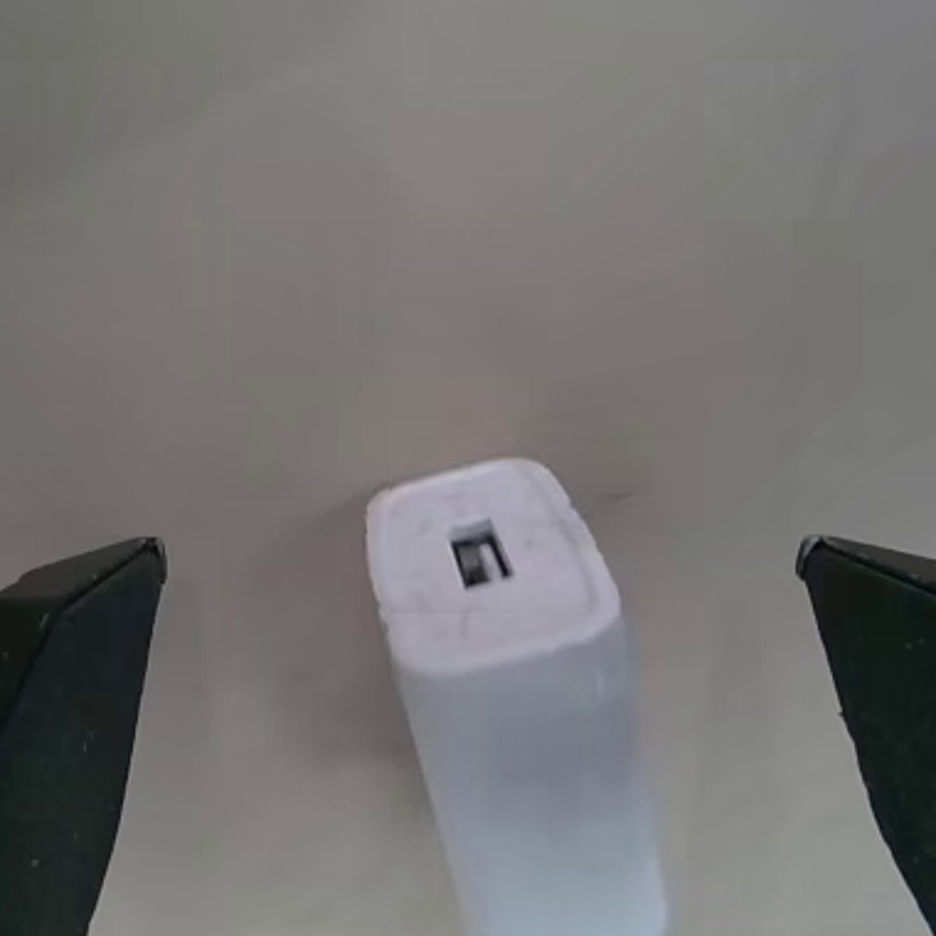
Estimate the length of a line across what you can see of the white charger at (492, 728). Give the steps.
True size ≈ 2.0 cm
Edge pixels: (415, 748), (632, 692)
Size in the image = √((632 - 415)² + (748 - 692)²) = 224 px
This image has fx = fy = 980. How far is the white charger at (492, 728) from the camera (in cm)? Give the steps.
Distance from the camera = focal length × true size / size in the image = 980 × 2.0 / 224 = 8.8 cm
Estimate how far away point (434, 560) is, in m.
0.095
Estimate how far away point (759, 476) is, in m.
0.116
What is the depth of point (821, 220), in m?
0.104
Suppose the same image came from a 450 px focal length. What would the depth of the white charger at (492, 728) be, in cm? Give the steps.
Distance from the camera = focal length × true size / size in the image = 450 × 2.0 / 224 = 4.0 cm
